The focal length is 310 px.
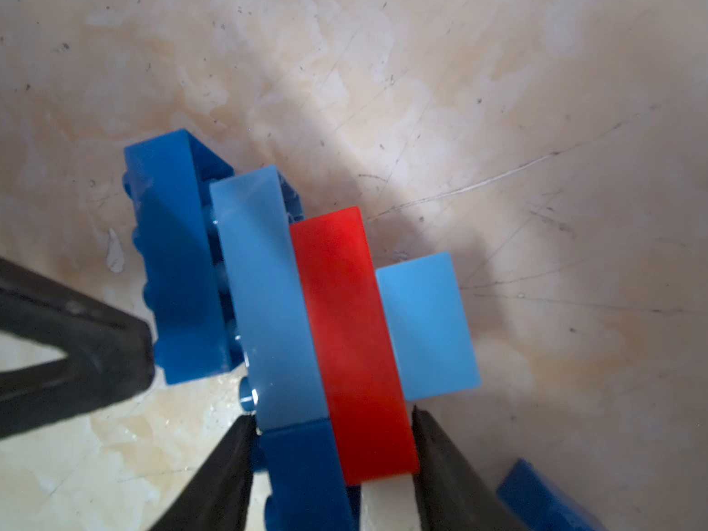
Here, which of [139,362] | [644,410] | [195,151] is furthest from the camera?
[644,410]

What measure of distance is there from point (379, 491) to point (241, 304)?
0.259ft

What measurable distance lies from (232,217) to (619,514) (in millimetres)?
147

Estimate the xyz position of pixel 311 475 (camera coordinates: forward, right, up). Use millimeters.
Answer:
(76, -11, -49)

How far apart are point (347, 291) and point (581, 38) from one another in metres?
0.116

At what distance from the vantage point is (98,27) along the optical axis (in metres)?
0.118

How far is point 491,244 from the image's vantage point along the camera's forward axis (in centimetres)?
11.0

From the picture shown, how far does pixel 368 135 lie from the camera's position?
0.112m

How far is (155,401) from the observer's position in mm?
110

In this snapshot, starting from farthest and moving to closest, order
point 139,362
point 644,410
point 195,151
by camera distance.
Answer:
point 644,410 → point 195,151 → point 139,362

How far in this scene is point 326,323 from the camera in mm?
78

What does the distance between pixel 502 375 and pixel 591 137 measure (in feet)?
0.264

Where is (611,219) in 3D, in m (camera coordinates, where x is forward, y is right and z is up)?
(0.109, 0.084, 0.014)

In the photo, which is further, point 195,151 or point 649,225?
point 649,225

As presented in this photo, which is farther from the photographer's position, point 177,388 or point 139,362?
point 177,388

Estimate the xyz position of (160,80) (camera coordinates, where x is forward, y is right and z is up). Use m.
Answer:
(0.116, -0.078, 0.069)

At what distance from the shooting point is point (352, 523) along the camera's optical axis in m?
0.075

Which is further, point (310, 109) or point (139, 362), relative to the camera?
point (310, 109)

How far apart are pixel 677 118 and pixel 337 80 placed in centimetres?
11.4

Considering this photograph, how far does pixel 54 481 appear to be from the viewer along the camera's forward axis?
0.361 ft

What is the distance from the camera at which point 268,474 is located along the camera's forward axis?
0.249ft

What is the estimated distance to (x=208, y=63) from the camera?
11.5 centimetres
